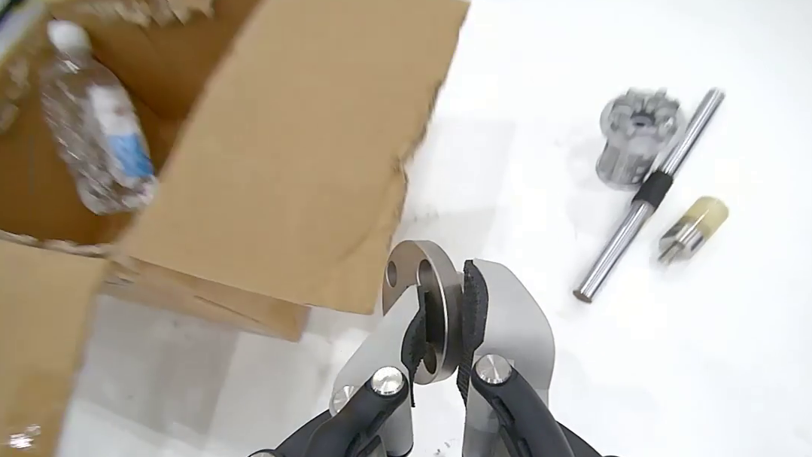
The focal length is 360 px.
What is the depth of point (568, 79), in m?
0.35
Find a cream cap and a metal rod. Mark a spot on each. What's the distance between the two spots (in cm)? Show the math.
Cream cap: pixel (691, 230), depth ≈ 25.0 cm
Metal rod: pixel (655, 190), depth ≈ 27.1 cm
Gap in the image plane ≈ 3.7 cm
Depth gap = 27.1 - 25.0 = 2.1 cm
Total distance = √(gap in the image plane² + depth gap²) = √(3.7² + 2.1²) = 4.3 cm
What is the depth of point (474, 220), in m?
0.32
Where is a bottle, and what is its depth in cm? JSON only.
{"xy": [98, 126], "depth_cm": 33.2}
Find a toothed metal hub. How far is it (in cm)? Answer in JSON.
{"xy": [635, 134], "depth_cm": 25.3}
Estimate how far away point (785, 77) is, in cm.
30.0
